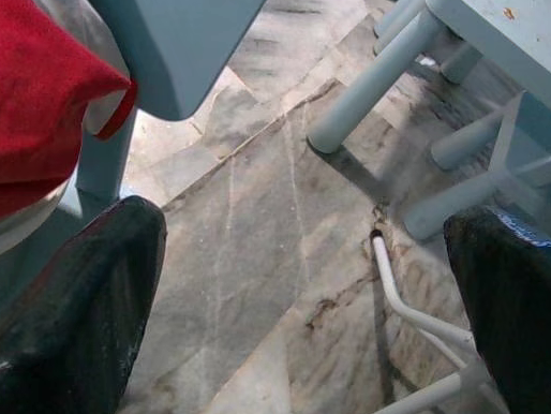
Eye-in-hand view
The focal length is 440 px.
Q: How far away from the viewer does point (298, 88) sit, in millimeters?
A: about 1130 mm
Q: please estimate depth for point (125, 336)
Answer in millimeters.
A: about 79 mm
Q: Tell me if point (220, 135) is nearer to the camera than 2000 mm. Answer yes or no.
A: yes
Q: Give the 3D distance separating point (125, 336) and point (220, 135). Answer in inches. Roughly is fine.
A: about 37 in
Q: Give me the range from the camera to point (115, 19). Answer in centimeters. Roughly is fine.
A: about 32 cm
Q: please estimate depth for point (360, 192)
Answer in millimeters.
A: about 1063 mm
